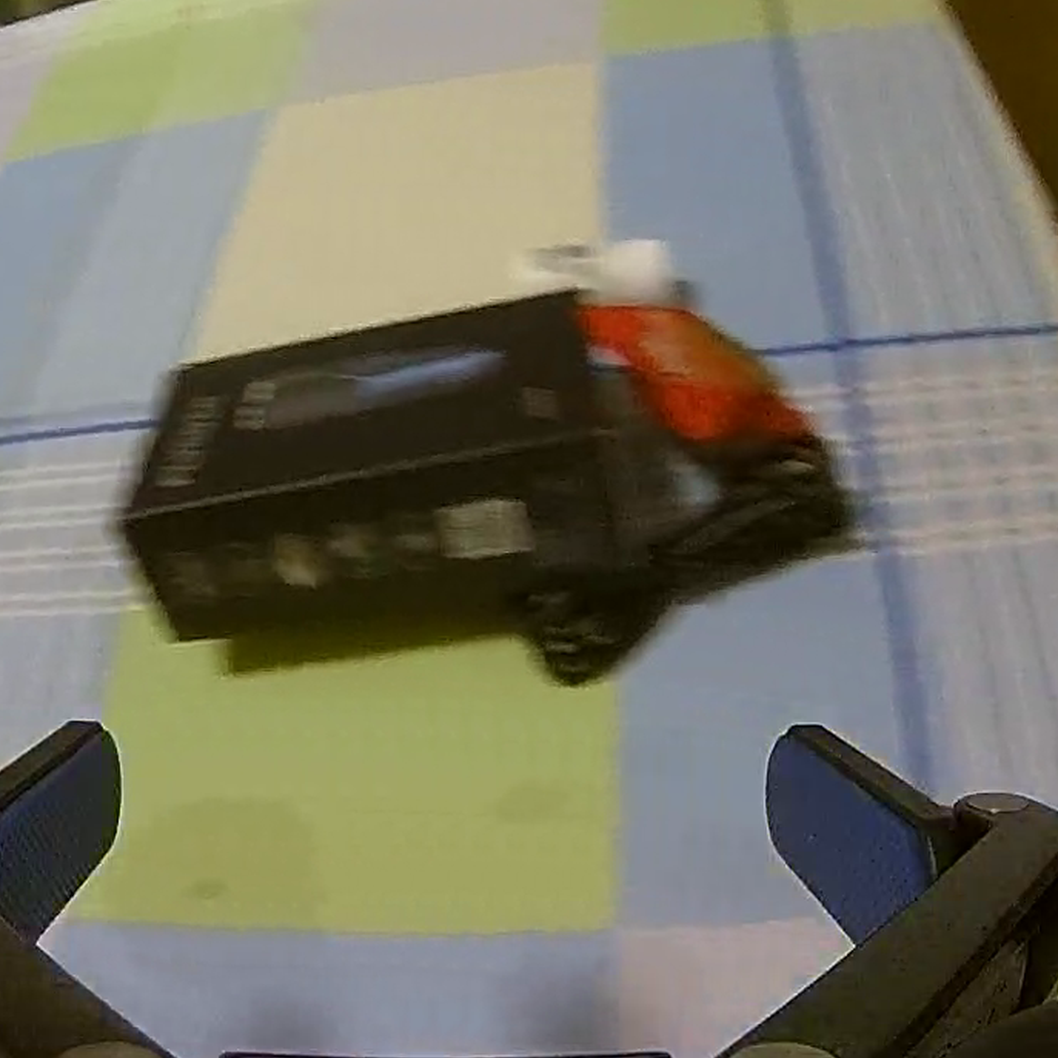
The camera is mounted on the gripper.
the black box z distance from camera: 275 mm.
